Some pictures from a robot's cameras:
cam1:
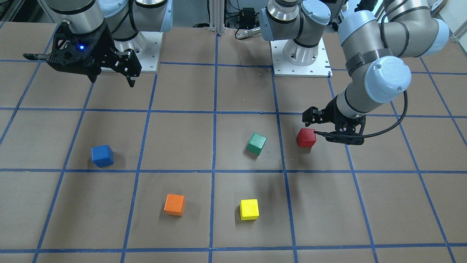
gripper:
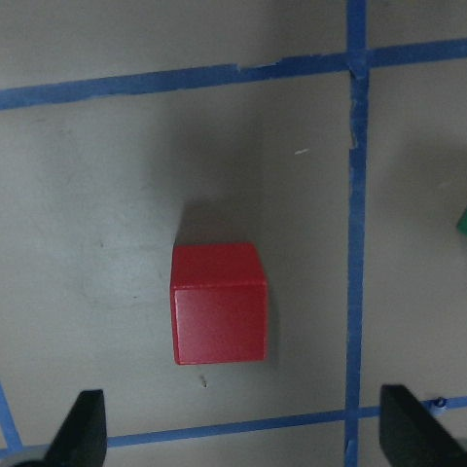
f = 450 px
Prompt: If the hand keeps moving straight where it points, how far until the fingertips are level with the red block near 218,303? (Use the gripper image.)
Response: Approx. 63 mm.

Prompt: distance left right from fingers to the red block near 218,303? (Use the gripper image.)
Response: About 6 mm to the left.

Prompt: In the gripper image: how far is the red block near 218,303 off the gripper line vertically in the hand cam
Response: 17 mm up.

